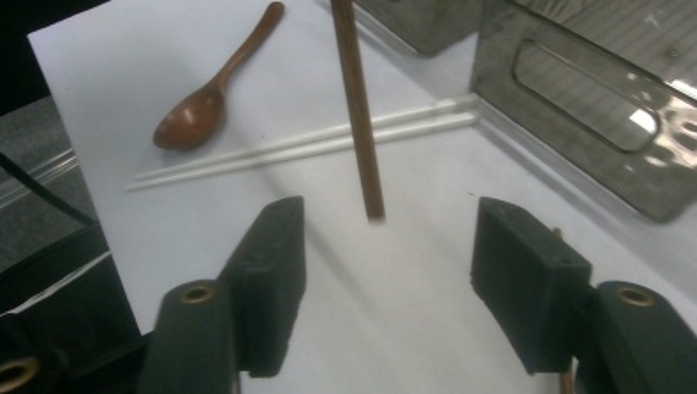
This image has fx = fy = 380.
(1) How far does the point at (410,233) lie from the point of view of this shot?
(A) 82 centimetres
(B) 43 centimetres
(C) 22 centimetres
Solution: C
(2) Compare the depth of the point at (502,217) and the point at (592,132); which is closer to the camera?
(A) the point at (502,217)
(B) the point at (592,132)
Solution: A
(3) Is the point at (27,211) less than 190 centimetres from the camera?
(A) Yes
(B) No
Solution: A
